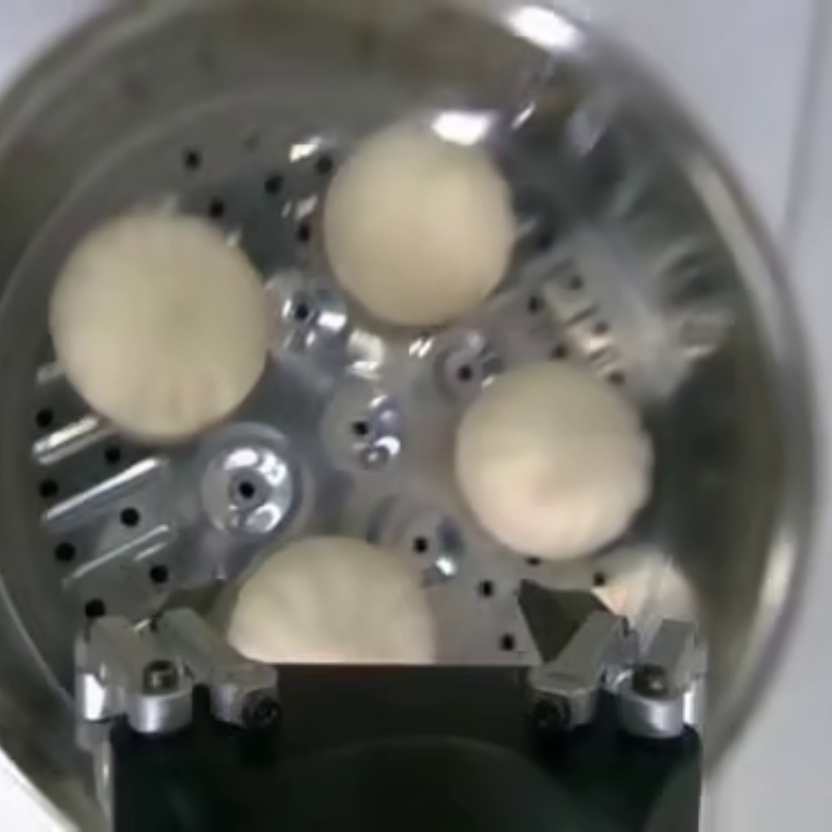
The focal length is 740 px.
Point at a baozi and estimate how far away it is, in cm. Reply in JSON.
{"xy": [331, 607], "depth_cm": 24.4}
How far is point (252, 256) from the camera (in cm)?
29.0
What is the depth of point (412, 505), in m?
0.294
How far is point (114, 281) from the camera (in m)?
0.237
